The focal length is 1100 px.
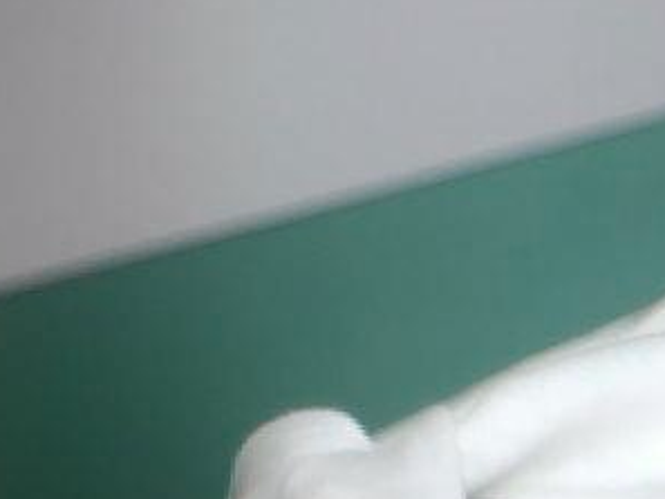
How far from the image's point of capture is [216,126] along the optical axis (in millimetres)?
489

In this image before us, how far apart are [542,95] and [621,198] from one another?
0.208 ft

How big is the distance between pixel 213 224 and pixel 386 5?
0.14 m

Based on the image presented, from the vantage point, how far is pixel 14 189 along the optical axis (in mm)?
477

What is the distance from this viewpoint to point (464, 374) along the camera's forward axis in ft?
1.36

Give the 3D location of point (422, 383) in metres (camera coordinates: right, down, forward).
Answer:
(0.034, 0.051, 0.412)

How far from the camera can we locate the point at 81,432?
1.347 ft

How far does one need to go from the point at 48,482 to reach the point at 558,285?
0.670 ft

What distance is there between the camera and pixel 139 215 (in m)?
0.47

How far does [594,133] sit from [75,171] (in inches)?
8.75

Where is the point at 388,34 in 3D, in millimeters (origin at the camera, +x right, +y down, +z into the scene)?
(26, -99, 512)

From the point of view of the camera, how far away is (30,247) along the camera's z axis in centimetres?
46.2

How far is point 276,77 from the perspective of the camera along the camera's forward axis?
1.646ft

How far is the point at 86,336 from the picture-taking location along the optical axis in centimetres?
43.4

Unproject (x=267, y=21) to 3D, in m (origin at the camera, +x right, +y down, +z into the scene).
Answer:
(-0.029, -0.105, 0.520)

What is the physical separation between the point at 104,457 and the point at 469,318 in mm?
145

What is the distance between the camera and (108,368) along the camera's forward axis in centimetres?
42.6

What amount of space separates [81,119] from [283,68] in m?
0.09
